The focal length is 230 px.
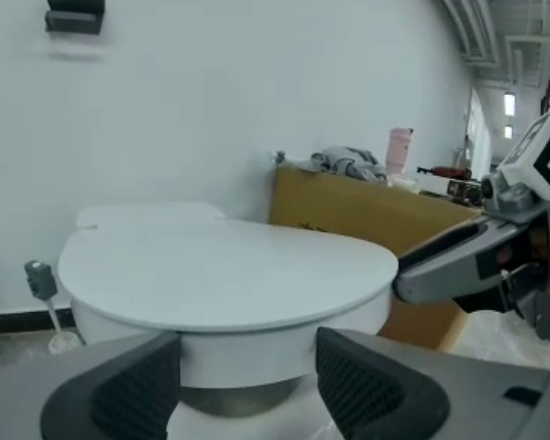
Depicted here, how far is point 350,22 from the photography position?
3.375 feet

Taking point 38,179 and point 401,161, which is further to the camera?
point 401,161

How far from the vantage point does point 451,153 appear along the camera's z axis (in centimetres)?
272.2

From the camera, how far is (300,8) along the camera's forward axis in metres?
0.834

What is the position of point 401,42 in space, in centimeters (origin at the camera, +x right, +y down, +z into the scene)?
(95.7, -129.9, 136.3)

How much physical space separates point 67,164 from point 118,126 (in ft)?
0.655

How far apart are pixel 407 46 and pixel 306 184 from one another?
1.612 m

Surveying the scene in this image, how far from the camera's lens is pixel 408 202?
1.892 ft

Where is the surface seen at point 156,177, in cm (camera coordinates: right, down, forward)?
(-40.5, -14.7, 72.4)

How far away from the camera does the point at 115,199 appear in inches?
25.84

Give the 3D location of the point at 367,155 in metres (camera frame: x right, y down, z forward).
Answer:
(0.339, -0.236, 0.807)

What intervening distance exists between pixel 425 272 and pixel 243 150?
33.43 inches

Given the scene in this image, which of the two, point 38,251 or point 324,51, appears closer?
point 38,251

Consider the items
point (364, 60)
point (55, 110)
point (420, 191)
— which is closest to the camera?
point (55, 110)

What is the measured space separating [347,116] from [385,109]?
458 millimetres

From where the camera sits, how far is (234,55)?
74.8 cm

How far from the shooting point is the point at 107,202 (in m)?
0.643

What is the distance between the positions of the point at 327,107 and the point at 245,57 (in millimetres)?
508

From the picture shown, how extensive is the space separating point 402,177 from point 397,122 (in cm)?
105.6

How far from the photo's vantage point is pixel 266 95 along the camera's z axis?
0.881m

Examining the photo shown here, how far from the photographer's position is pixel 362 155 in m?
0.806

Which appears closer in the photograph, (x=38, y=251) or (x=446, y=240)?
(x=446, y=240)

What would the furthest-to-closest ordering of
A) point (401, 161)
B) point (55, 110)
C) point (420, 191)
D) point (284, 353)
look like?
1. point (401, 161)
2. point (420, 191)
3. point (55, 110)
4. point (284, 353)
